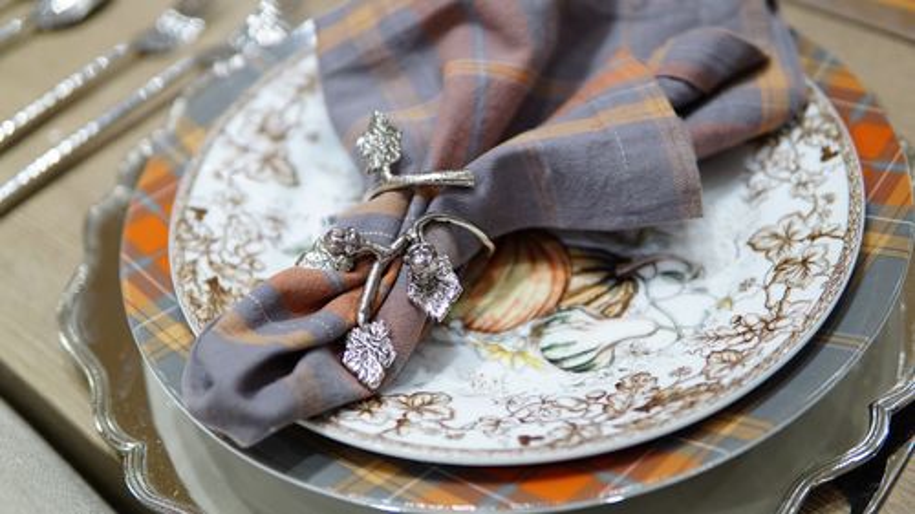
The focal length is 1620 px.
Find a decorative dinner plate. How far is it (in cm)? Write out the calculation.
Location: (544, 288)
Edges: (171, 260), (829, 310)
Size in pixels = sqrt((829 - 171)^2 + (310 - 260)^2) = 660 px
Physical size: about 22.2 cm
Depth = focal length * physical size / size in pixels = 1620 * 22.2 / 660 = 54.5 cm
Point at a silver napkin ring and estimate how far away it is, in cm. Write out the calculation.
Location: (419, 286)
Edges: (343, 363), (440, 214)
Size in pixels = sqrt((440 - 343)^2 + (363 - 214)^2) = 178 px
Physical size: about 5.6 cm
Depth = focal length * physical size / size in pixels = 1620 * 5.6 / 178 = 51.0 cm
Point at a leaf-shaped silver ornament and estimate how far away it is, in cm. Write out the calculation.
Location: (430, 280)
Edges: (416, 244), (443, 319)
Size in pixels = sqrt((443 - 416)^2 + (319 - 244)^2) = 80 px
Physical size: about 2.5 cm
Depth = focal length * physical size / size in pixels = 1620 * 2.5 / 80 = 50.6 cm
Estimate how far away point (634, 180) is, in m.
0.54
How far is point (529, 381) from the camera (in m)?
0.52
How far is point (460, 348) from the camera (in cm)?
53.4
